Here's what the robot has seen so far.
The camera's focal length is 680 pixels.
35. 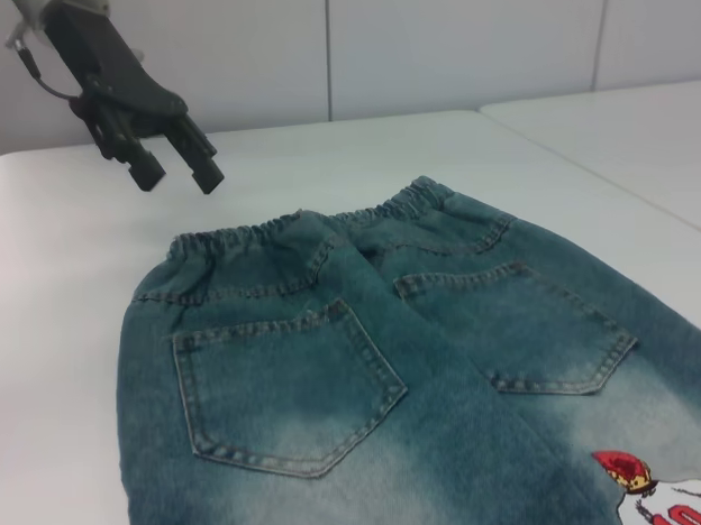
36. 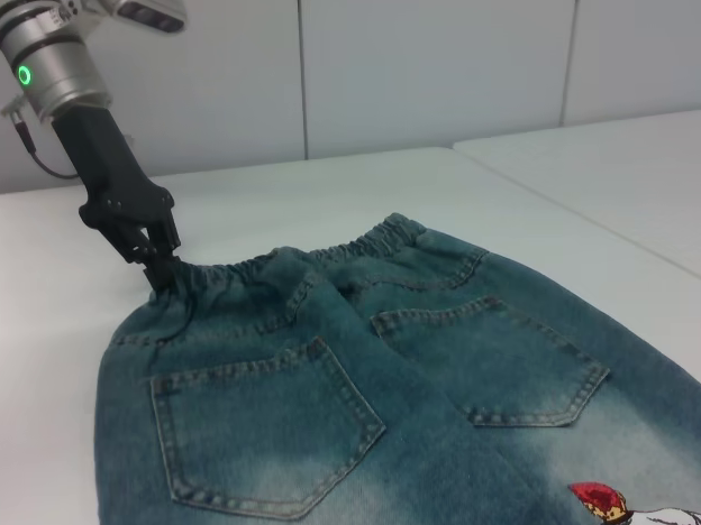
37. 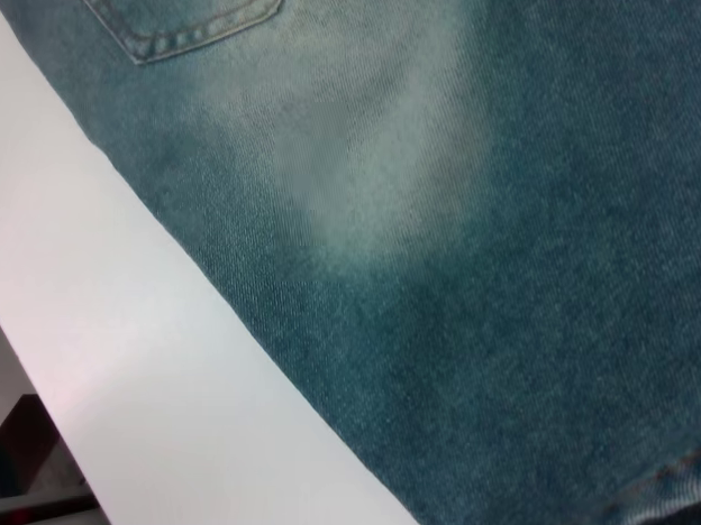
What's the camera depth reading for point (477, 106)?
I'd say 22.5 cm.

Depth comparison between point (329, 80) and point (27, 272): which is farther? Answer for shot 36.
point (329, 80)

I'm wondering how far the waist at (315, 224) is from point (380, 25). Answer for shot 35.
The distance is about 37.6 cm.

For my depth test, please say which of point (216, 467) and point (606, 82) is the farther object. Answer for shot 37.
Point (216, 467) is farther.

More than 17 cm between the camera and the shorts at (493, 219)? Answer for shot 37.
yes

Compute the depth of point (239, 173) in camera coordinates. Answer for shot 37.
25.8 cm, roughly.

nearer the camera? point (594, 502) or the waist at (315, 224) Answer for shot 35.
That would be point (594, 502).

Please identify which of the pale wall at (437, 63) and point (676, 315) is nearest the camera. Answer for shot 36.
Going with point (676, 315).

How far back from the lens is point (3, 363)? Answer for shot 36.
Depth: 45.5 cm.

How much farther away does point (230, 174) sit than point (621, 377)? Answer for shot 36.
Around 39.0 cm deeper.

